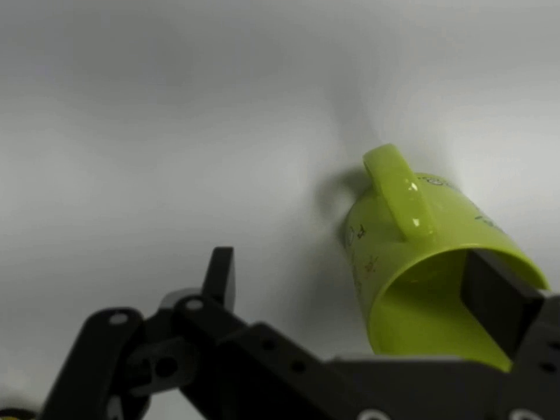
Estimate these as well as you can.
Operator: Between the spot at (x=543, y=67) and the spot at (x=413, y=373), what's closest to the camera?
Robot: The spot at (x=413, y=373).
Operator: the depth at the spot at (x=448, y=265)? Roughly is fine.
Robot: ~277 mm.
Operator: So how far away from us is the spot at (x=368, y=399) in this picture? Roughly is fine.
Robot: ~75 mm.
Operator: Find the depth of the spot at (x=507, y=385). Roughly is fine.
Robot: ~79 mm.
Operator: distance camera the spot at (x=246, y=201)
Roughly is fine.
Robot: ~278 mm.
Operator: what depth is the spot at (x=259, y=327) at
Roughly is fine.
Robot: ~99 mm.
